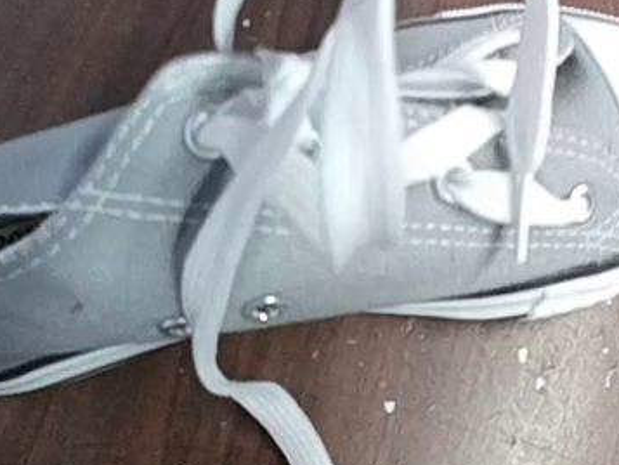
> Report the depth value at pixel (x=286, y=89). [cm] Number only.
9.6
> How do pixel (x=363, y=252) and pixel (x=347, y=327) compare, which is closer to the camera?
pixel (x=363, y=252)
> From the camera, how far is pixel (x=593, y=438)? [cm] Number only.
15.3
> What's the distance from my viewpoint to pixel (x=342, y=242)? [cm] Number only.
10.4
